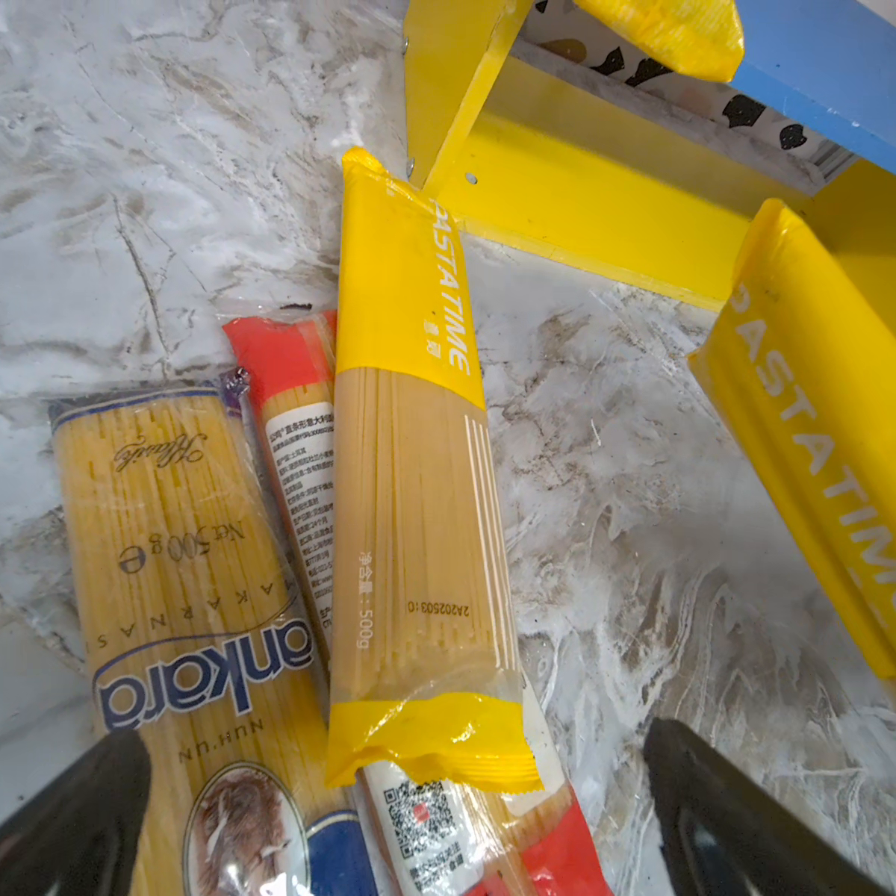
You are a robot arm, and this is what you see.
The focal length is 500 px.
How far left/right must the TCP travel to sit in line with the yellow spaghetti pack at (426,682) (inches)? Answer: right: 0.4 inches
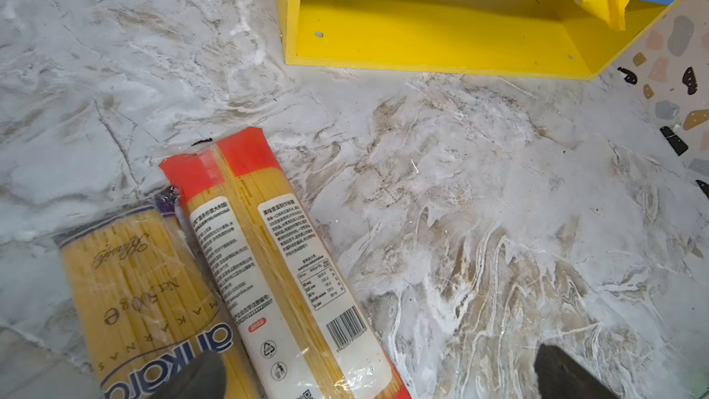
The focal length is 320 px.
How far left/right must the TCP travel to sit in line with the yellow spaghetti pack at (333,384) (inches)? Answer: left: 1.3 inches
